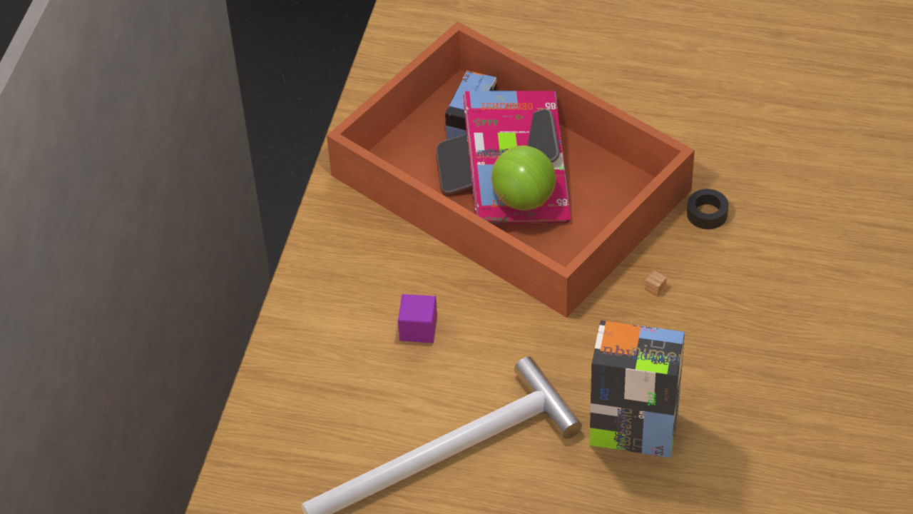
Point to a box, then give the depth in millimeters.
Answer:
[635, 387], 2301 millimeters

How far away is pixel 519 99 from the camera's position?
2645 mm

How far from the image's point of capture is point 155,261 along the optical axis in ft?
10.204

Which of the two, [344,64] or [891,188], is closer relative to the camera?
[891,188]

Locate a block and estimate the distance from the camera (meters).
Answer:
(655, 283), 2.531 meters

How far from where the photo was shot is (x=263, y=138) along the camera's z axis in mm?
4024

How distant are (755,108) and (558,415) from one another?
574mm

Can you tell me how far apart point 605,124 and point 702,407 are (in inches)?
16.70

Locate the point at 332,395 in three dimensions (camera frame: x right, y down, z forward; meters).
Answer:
(-0.146, 0.162, 2.463)

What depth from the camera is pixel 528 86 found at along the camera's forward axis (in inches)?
107.10

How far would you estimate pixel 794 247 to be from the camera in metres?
2.584

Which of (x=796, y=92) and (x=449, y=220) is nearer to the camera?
(x=449, y=220)

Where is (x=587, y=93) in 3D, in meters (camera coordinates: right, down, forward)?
(0.167, -0.208, 2.663)

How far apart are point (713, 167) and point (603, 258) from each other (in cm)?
24.2

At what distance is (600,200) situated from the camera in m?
2.641

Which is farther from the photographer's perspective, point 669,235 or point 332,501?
point 669,235

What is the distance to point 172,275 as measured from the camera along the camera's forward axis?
10.507 feet

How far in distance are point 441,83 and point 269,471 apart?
0.639m

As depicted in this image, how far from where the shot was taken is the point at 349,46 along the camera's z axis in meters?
4.179
